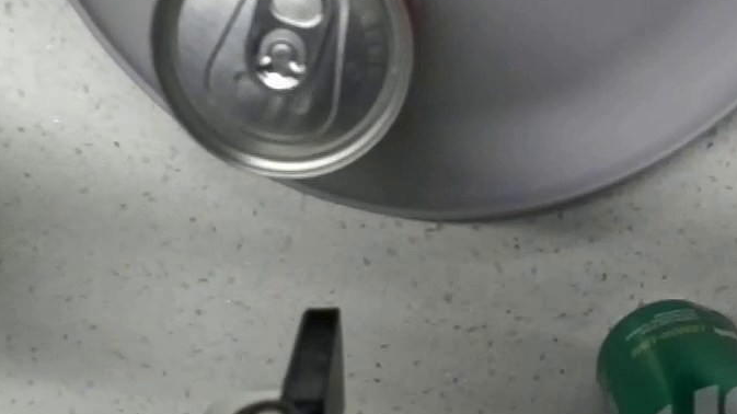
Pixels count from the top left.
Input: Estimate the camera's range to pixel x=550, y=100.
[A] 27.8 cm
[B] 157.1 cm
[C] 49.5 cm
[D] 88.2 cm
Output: [A] 27.8 cm
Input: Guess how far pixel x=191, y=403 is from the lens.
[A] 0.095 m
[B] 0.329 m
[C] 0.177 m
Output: [B] 0.329 m
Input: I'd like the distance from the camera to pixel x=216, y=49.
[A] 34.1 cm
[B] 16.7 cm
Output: [B] 16.7 cm
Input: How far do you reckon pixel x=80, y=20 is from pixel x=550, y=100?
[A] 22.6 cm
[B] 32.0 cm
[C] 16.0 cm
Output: [C] 16.0 cm
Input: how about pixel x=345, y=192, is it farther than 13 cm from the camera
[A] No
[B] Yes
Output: [B] Yes
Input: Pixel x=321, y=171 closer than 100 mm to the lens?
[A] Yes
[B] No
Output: [B] No
